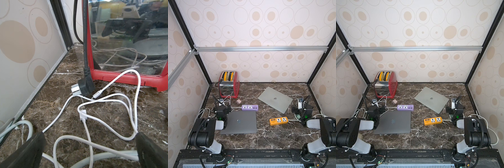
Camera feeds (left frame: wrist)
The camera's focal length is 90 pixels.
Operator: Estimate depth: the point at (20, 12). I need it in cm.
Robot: Approximately 28.0 cm.
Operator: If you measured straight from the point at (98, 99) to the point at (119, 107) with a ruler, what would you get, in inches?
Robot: Straight line: 1.8 in.
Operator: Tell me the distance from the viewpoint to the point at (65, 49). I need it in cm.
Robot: Estimated at 49.3 cm.
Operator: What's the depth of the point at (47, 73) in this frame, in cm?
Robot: It's roughly 39.8 cm from the lens.
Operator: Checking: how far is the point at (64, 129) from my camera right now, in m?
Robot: 0.191 m.
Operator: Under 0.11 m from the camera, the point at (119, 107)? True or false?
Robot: False
